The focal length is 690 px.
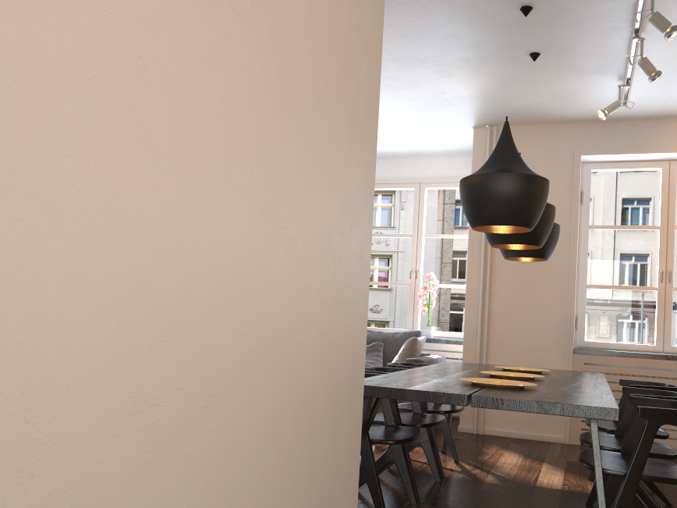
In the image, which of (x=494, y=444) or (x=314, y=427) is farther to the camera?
(x=494, y=444)

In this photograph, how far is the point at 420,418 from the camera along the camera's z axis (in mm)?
3923

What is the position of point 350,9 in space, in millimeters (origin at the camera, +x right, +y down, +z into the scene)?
(20, -407, 1175)

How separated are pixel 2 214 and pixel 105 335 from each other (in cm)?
15

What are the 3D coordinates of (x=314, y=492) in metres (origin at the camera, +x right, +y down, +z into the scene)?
(-0.04, 0.37, 1.06)

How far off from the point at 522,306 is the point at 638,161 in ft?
5.35

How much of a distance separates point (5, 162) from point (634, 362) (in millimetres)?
6014

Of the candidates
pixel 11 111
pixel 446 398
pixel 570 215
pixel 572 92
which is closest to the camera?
pixel 11 111

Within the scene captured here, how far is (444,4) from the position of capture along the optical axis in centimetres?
406

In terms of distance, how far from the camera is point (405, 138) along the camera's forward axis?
6972 millimetres

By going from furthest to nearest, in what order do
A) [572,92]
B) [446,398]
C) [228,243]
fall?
[572,92] → [446,398] → [228,243]

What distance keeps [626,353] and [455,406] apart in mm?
2060

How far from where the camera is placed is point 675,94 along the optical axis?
533cm

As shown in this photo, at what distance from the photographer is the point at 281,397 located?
94 centimetres

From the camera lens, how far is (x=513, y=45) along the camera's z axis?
4.59 m

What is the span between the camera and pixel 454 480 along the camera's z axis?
4199 millimetres

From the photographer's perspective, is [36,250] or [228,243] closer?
[36,250]

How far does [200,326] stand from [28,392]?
0.25 m

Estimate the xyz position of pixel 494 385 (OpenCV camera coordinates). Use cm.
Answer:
(71, 60, 313)

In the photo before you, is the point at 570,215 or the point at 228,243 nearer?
the point at 228,243

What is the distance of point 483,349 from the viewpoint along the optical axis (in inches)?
243

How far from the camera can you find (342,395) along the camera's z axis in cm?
118

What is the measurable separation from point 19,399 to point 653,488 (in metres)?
4.13
